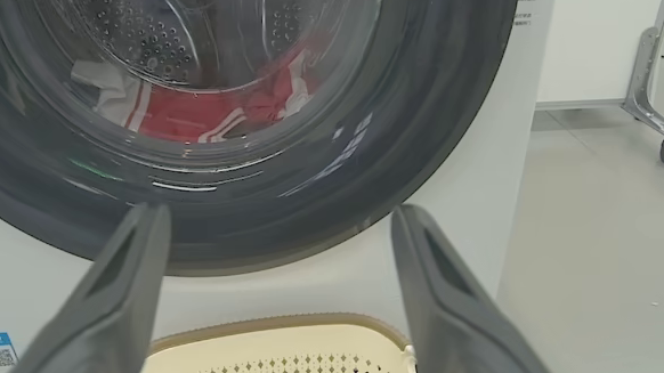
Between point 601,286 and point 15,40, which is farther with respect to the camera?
point 601,286

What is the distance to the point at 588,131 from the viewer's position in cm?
128.0

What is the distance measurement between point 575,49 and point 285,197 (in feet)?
2.811

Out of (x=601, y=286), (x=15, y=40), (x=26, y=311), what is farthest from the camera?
(x=601, y=286)

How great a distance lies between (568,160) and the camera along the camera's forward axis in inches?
45.76

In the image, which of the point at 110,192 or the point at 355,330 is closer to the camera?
the point at 110,192

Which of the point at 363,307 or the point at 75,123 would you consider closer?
the point at 75,123

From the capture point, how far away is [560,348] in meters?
0.735

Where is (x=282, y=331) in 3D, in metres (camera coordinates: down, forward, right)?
(0.133, 0.518, -0.046)

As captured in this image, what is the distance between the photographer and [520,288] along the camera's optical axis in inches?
32.61

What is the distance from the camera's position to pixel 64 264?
46.6 cm

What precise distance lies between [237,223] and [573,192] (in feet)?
2.663

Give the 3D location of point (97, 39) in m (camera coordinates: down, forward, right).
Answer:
(-0.124, 0.450, -0.197)

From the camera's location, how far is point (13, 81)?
15.25 inches

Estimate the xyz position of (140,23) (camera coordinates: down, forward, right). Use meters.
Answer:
(-0.137, 0.449, -0.160)

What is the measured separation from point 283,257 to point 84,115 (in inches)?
7.67

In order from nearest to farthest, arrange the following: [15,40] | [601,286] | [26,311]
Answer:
[15,40], [26,311], [601,286]

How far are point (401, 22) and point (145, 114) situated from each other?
0.223 m

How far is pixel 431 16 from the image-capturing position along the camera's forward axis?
1.341 ft

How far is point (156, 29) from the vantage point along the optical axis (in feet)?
1.485

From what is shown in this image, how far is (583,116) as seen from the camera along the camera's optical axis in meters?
1.339

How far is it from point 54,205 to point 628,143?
119.7 centimetres

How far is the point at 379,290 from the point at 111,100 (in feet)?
0.965
